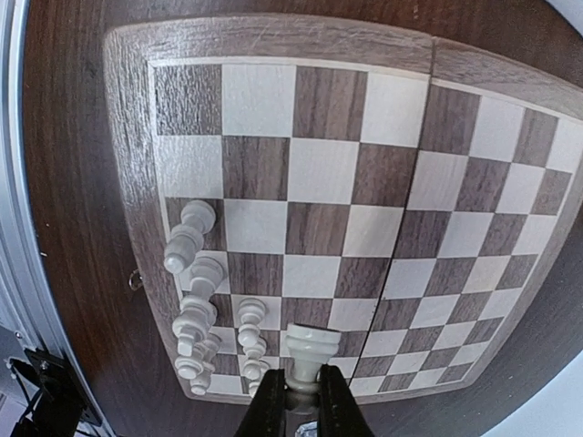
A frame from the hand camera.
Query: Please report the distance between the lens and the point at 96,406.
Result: about 32.0 centimeters
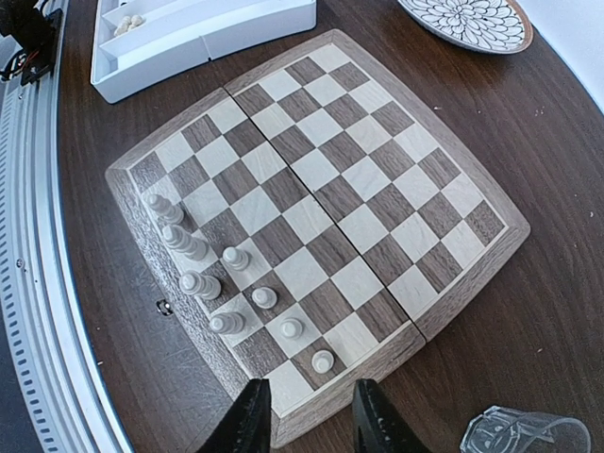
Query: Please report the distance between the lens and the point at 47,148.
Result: about 30.3 centimeters
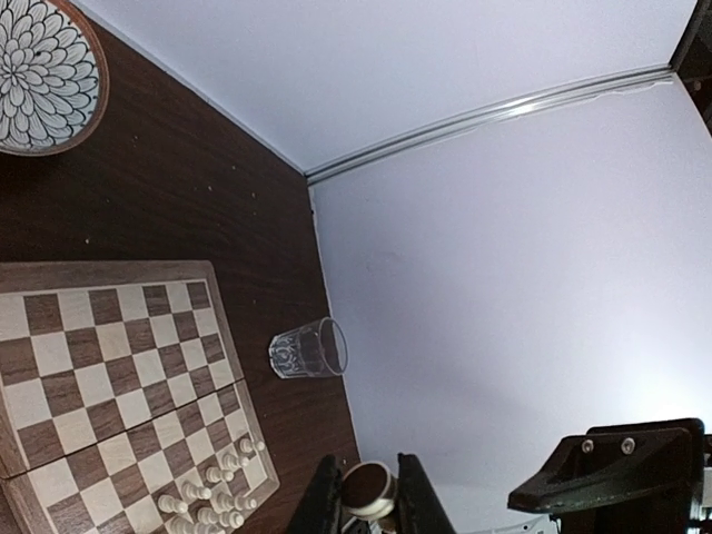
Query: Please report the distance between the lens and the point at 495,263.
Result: about 71.3 centimeters
